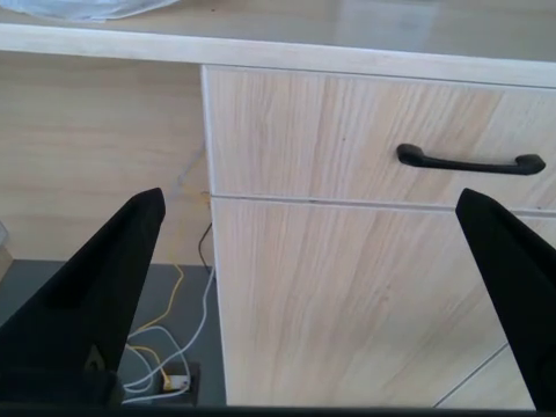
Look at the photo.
Query: How far from the camera would you say the spot at x=182, y=227 is? No need to be exact.
Result: The camera is 1.07 m from the spot at x=182, y=227.
Query: Is the spot at x=350, y=253 nearer to the camera than the spot at x=404, y=198, or the other way round?
Result: Going with the spot at x=404, y=198.
Query: Based on this photo, what's the distance between the spot at x=182, y=227 and the spot at x=308, y=321? No need to be exact.
Result: Just about 0.63 m.
Query: Judging from the image, how far is the spot at x=544, y=38 from the spot at x=351, y=294? No need to be exact.
Result: Approximately 0.34 m.
Query: Which is nearer to us in this shot, the spot at x=544, y=38 or the spot at x=351, y=294?
Result: The spot at x=544, y=38, it seems.
Query: Along the viewing direction, how far away is the spot at x=308, y=321? No need to be exact.
Result: Its depth is about 0.54 m.
